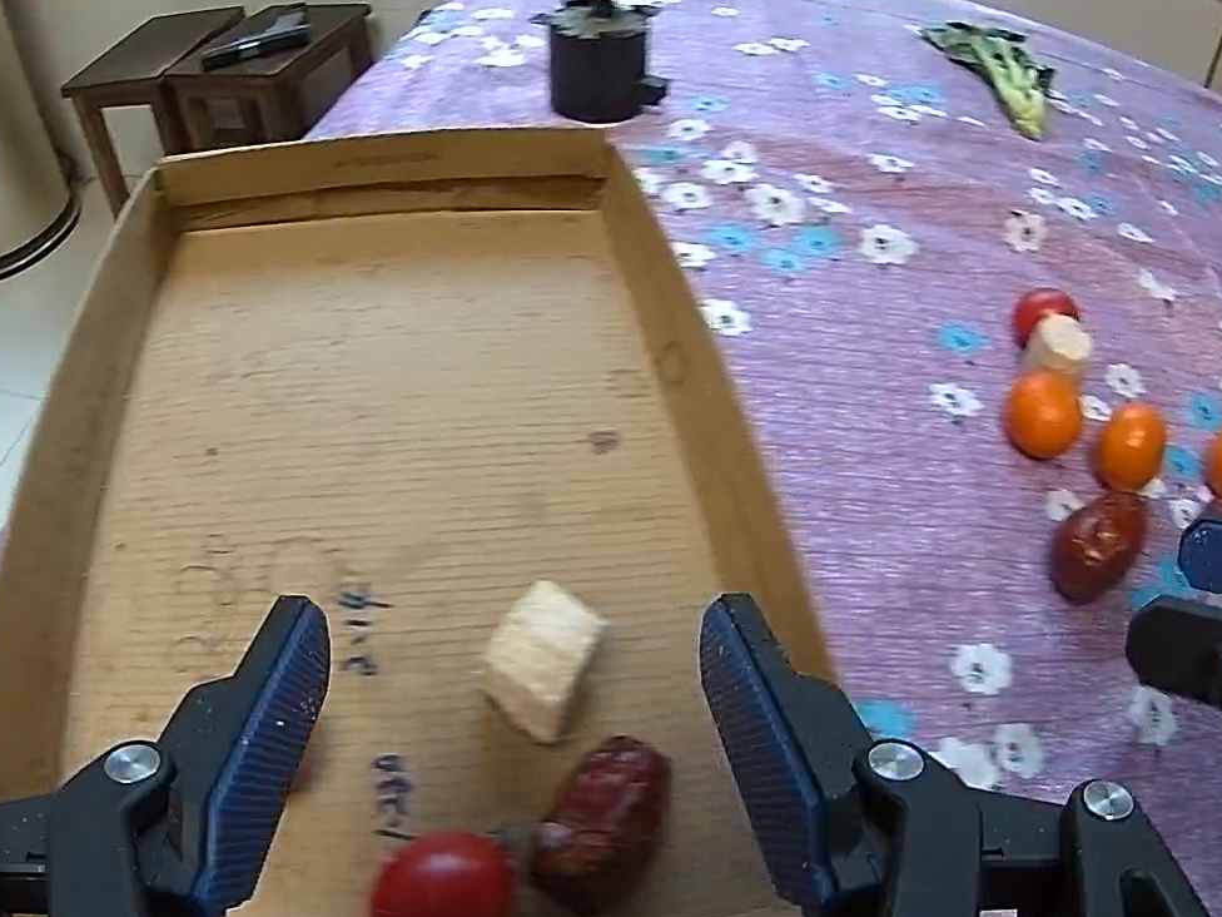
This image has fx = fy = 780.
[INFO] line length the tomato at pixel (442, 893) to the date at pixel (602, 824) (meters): 0.038
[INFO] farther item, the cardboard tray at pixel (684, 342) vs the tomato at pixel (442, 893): cardboard tray
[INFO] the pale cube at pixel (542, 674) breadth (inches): 1.0
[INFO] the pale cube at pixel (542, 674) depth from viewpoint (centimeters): 17.0
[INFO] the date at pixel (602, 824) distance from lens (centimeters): 15.2
